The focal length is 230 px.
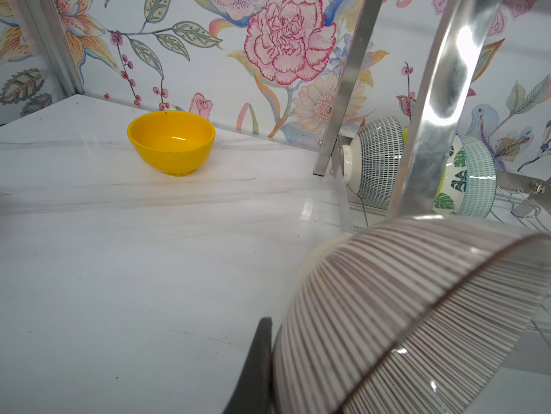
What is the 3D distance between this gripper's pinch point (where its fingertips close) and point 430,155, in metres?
0.108

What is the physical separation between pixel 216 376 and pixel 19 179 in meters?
0.337

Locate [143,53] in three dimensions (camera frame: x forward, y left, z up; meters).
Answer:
(0.454, 0.257, 0.279)

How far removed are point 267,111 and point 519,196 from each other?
1.596 feet

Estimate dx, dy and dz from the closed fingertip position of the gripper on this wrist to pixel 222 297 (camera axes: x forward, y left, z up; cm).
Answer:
(14.1, 5.5, -3.5)

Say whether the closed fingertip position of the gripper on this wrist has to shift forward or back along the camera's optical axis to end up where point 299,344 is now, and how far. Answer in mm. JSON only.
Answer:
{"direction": "back", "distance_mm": 35}

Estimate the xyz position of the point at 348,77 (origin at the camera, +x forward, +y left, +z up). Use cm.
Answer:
(30.1, -9.7, 16.1)

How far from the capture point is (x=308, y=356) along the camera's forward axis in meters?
0.056

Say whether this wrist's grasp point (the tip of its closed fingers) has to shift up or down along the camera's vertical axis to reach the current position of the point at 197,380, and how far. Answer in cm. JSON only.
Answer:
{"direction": "down", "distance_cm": 7.9}

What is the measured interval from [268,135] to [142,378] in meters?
0.436

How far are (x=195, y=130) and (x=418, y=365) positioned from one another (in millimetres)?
369

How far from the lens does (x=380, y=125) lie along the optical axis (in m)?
0.271

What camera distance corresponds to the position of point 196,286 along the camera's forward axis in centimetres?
24.0

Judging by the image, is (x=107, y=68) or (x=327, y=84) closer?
(x=327, y=84)

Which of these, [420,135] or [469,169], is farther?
[469,169]

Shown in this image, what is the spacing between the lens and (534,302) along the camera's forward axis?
0.088 metres

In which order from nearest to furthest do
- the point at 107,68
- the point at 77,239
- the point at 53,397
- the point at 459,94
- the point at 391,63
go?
the point at 459,94 → the point at 53,397 → the point at 77,239 → the point at 391,63 → the point at 107,68

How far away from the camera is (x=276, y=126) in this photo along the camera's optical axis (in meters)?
0.500

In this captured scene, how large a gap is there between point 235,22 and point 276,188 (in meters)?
0.285

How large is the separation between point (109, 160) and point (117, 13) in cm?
27.2

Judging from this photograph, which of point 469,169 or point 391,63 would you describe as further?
point 391,63

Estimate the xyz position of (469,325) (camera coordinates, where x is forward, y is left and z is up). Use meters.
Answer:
(0.103, -0.087, -0.050)

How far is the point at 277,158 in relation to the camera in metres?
0.427

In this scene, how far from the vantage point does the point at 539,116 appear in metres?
0.412

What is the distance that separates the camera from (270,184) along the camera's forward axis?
0.371 metres

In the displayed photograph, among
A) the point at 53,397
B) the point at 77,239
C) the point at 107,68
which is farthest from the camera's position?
the point at 107,68

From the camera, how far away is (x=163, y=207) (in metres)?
0.305
